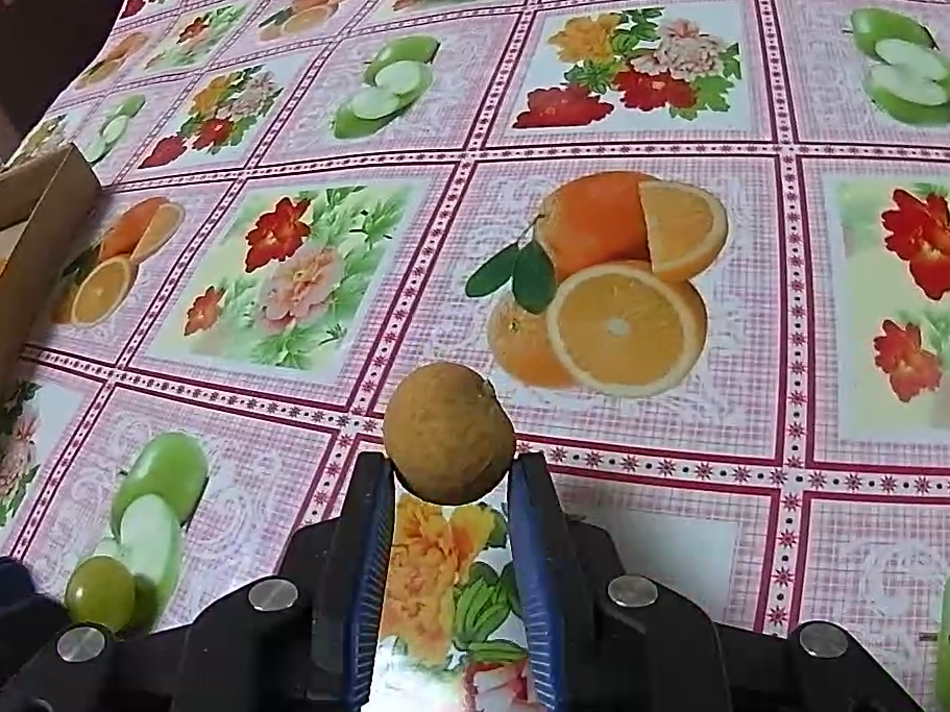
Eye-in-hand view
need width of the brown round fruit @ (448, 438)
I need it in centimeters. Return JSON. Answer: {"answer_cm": 2.3}
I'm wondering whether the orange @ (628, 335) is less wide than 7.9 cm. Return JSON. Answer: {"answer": true}
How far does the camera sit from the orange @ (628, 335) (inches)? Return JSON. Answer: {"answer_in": 7.0}
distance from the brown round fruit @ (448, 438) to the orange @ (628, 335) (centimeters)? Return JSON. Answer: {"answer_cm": 8.2}
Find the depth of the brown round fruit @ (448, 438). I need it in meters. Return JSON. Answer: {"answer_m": 0.116}
